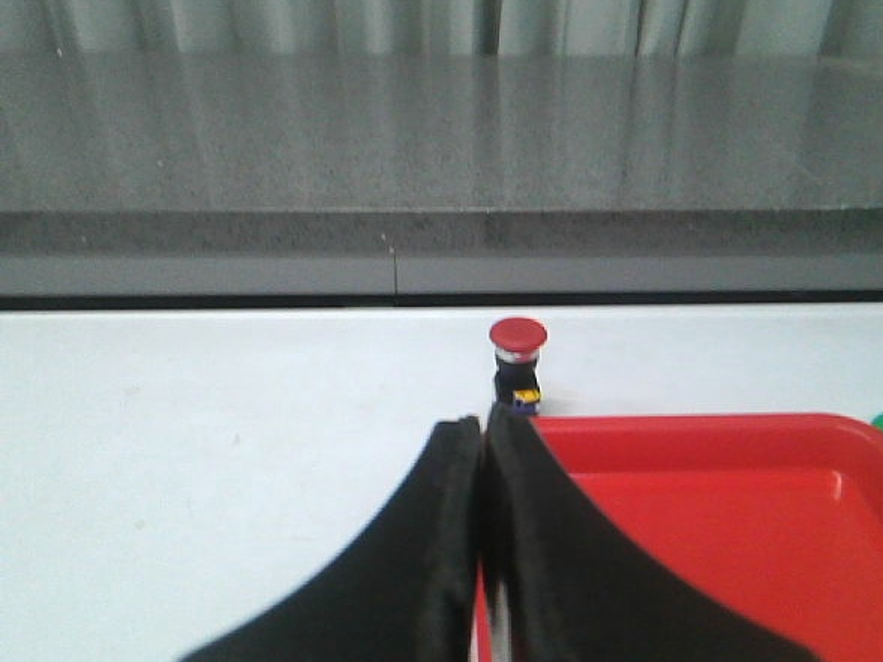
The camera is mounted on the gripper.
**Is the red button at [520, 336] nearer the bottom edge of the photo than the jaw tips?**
No.

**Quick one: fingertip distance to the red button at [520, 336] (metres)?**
Around 0.370 m, I'd say.

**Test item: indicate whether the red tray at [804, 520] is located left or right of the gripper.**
For the red tray at [804, 520], it's right.

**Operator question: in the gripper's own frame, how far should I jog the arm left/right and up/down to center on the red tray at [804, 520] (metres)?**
The gripper should go 0.196 m right and 0.207 m down.

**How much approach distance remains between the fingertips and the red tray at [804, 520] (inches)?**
Something like 10.6 in.

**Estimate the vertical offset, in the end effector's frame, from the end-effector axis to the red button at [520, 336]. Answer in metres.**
It's 0.121 m down.

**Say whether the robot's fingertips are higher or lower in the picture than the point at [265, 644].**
The robot's fingertips are higher in the picture.

